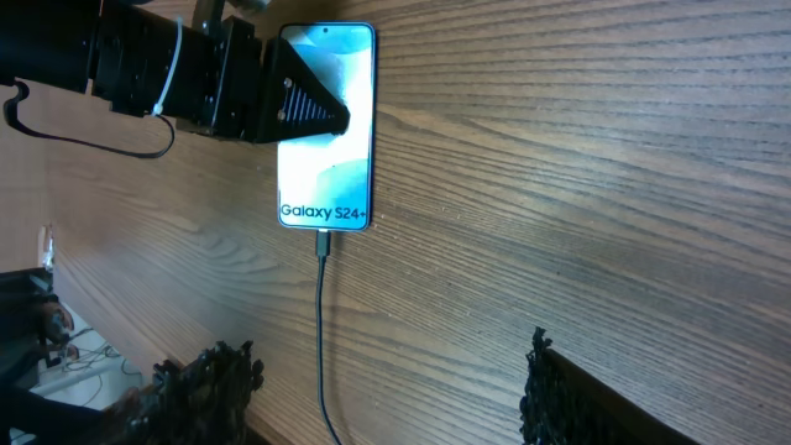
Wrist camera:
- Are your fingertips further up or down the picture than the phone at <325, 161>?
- down
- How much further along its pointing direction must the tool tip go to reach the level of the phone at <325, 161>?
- 24.3 cm
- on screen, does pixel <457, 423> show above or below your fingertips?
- below
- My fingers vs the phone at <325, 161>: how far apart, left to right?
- 5.5 cm to the left
